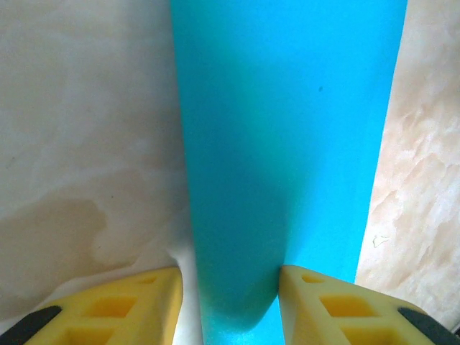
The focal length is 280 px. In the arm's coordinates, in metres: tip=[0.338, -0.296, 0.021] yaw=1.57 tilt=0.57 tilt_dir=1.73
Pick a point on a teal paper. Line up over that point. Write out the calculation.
Teal paper: pixel (284, 80)
Going straight down, the gripper lands at: (222, 272)
Gap right in the image ≈ 0.021 m
Gap up in the image ≈ 0.062 m
Image right, in the arm's axes = (cos(yaw), sin(yaw)) = (cos(1.57), sin(1.57)) = (0.001, 1.000)
Image up, in the arm's axes = (-sin(yaw), cos(yaw)) = (-1.000, 0.001)
Move = gap right * image right + gap up * image up = 0.021 * (0.001, 1.000) + 0.062 * (-1.000, 0.001) = (-0.062, 0.021) m
Target = tip + move = (0.338, -0.296) + (-0.062, 0.021) = (0.276, -0.275) m
Length of the move = sqrt((-0.062)^2 + 0.021^2) = 0.065 m
Lined up before the move (within 0.02 m)? 0.065 >= 0.02, so no
